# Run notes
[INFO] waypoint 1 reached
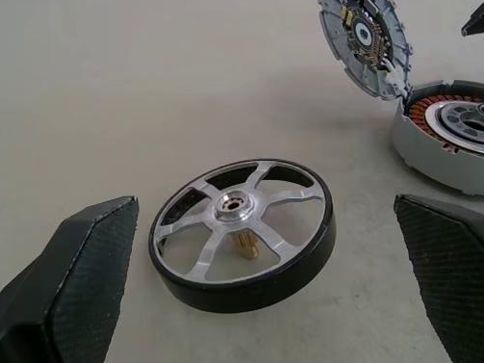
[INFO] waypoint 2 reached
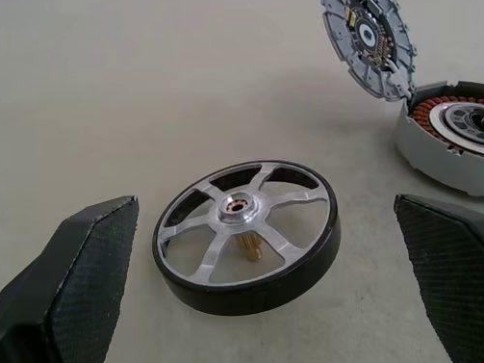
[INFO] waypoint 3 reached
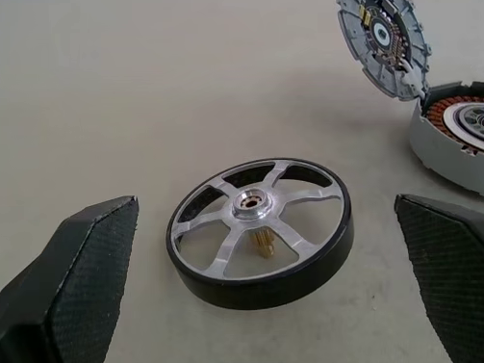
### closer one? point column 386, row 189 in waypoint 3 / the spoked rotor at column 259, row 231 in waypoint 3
Weighing point column 386, row 189 in waypoint 3 against the spoked rotor at column 259, row 231 in waypoint 3 for camera distance, the nearer is the spoked rotor at column 259, row 231 in waypoint 3.

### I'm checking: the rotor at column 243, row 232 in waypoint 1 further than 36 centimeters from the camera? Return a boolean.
False

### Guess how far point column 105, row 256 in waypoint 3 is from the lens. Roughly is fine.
Along the camera's viewing axis, point column 105, row 256 in waypoint 3 is 8 centimeters out.

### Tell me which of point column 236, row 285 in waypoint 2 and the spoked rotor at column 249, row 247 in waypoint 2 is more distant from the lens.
When point column 236, row 285 in waypoint 2 and the spoked rotor at column 249, row 247 in waypoint 2 are compared by camera distance, the farther is the spoked rotor at column 249, row 247 in waypoint 2.

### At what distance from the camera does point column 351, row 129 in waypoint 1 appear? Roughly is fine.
The photo places point column 351, row 129 in waypoint 1 at a depth of 26 centimeters.

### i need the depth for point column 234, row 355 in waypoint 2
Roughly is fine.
The camera is separated from point column 234, row 355 in waypoint 2 by 15 centimeters.

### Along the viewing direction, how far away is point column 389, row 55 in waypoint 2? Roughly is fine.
The z-distance from the camera to point column 389, row 55 in waypoint 2 is 24 centimeters.

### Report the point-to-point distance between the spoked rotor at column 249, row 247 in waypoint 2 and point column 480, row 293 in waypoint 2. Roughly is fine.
The 3D distance between the spoked rotor at column 249, row 247 in waypoint 2 and point column 480, row 293 in waypoint 2 comes to 11 centimeters.

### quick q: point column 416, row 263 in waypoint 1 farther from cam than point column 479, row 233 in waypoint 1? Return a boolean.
True

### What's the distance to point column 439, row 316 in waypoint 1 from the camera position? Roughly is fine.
The photo places point column 439, row 316 in waypoint 1 at a depth of 8 centimeters.

